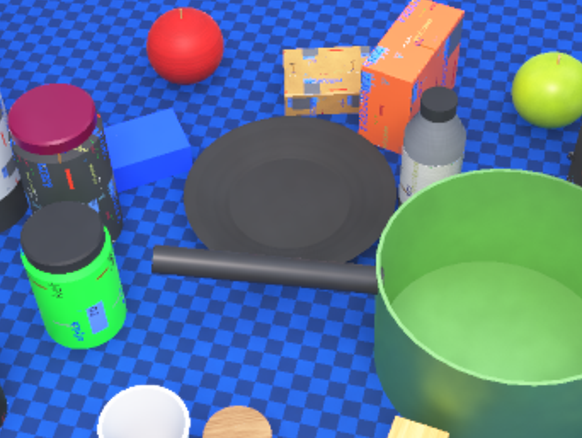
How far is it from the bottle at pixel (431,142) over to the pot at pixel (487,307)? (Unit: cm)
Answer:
Estimated: 14.7 cm.
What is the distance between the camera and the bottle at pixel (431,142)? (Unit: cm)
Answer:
Maybe 90.8 cm.
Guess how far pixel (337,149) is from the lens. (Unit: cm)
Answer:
About 103.1 cm.
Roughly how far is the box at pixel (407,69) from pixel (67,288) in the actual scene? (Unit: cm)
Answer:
Just about 36.7 cm.
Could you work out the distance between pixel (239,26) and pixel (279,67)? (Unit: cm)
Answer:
approx 8.1 cm
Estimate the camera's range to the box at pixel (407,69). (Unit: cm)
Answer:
97.8 cm.
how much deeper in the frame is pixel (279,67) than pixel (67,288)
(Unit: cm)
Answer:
My estimate is 29.5 cm.
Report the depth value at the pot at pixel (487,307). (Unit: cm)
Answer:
It's 91.8 cm away.
